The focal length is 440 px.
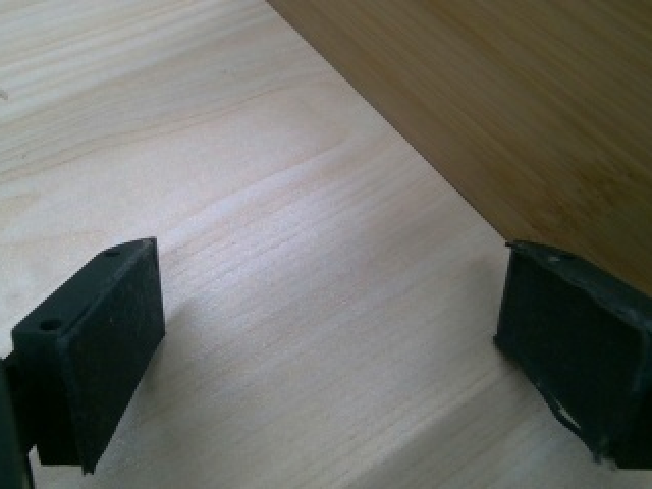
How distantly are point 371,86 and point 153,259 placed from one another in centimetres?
12.2

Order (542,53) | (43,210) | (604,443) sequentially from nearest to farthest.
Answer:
(604,443), (542,53), (43,210)

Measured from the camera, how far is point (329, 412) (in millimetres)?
132

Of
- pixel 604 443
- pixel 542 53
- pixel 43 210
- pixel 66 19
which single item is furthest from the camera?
pixel 66 19

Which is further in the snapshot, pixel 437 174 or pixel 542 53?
pixel 437 174

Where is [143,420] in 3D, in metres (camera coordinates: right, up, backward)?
(-0.047, -0.045, -0.110)

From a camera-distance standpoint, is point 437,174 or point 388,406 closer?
point 388,406

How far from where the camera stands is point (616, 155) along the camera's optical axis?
120 mm

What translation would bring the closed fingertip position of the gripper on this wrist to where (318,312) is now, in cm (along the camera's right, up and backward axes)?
(-0.4, -1.5, -3.3)

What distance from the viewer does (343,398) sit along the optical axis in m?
0.13

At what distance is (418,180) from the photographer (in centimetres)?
17.4

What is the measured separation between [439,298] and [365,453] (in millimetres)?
55

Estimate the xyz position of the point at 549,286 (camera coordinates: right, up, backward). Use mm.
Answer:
(46, -9, -94)

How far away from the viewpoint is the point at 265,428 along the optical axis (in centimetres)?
12.9

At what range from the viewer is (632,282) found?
0.437ft

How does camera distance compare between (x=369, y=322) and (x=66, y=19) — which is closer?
(x=369, y=322)

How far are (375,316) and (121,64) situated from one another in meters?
0.16

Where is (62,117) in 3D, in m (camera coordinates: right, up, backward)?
(-0.111, 0.054, -0.178)

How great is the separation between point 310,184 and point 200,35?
3.96 inches

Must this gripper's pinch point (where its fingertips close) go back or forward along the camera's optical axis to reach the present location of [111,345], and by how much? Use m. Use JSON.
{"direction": "back", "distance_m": 0.036}

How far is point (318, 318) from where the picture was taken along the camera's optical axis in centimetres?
14.6

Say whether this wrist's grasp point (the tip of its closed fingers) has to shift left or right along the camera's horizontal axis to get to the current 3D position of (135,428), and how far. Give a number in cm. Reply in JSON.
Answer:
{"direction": "left", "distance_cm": 4.9}

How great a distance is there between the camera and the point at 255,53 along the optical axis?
203 millimetres

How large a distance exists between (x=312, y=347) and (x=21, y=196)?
0.12m

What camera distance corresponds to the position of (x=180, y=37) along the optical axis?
20.6 centimetres

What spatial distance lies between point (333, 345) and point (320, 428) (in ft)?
0.08

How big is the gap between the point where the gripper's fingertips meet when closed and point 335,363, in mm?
39
